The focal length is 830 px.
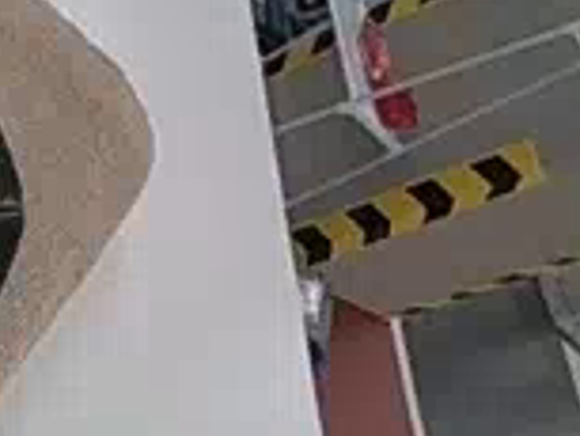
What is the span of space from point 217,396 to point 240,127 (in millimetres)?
198

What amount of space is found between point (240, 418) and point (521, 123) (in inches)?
74.01

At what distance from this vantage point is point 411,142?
2.228m

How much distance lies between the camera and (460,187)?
2.222m

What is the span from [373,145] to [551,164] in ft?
1.604

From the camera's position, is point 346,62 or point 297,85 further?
point 297,85

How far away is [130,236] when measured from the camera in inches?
15.83

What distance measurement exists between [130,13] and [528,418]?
452.3 cm

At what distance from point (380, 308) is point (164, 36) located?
247.8cm

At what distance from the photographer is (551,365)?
18.845ft

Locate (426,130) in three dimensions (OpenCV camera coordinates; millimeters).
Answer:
(373, -240, 2249)

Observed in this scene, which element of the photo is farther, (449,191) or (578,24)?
(449,191)

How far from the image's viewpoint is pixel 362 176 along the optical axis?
2.334 metres

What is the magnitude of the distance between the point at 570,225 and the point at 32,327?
2.384 m

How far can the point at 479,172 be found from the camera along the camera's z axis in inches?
86.29

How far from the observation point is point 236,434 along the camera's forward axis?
42.3 cm

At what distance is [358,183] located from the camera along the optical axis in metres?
2.342

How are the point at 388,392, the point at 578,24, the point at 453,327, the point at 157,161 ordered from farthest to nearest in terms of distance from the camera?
the point at 453,327, the point at 388,392, the point at 578,24, the point at 157,161

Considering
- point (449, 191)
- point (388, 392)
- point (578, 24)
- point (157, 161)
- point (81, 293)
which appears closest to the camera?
point (81, 293)

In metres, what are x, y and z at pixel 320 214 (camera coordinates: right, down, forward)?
(0.087, -0.012, 2.379)

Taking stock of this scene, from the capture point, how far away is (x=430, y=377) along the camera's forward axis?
337.5 cm

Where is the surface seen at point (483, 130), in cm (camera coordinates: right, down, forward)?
(52.0, -23.6, 220.7)

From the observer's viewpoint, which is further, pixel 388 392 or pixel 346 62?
pixel 388 392
